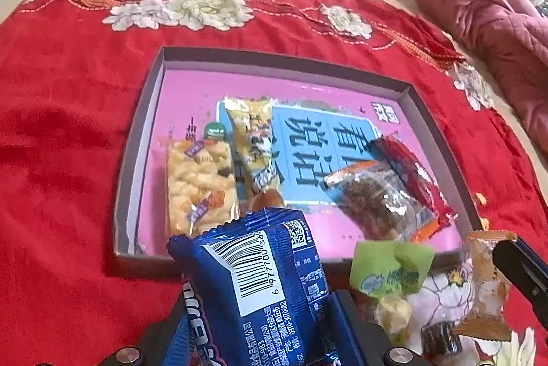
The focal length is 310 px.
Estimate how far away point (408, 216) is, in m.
0.229
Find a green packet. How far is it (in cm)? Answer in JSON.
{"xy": [390, 273], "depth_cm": 20.0}
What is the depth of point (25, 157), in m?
0.205
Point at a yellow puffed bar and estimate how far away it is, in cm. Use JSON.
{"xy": [198, 188], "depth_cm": 19.6}
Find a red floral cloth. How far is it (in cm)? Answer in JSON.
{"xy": [23, 148], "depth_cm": 20.4}
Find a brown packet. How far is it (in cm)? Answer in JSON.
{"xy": [375, 203], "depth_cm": 23.6}
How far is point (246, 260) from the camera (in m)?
0.105
